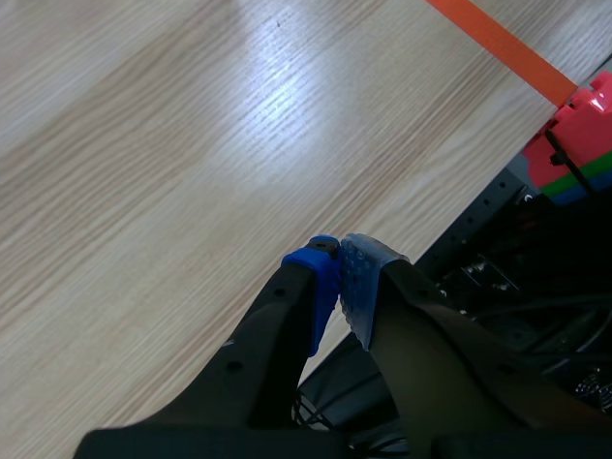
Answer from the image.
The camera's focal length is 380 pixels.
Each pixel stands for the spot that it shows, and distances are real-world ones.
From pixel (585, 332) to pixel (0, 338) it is 0.44 m.
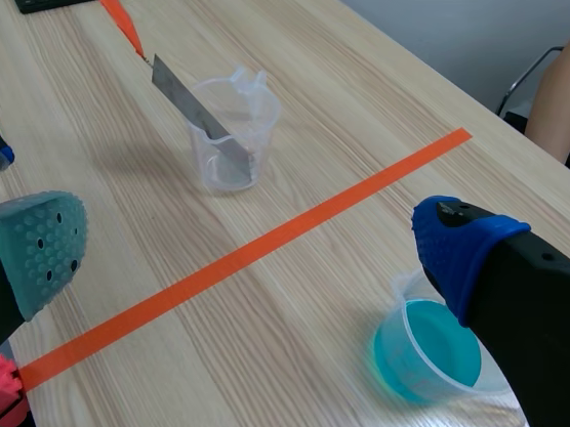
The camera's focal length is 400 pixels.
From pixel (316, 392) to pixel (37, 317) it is 0.24 m.
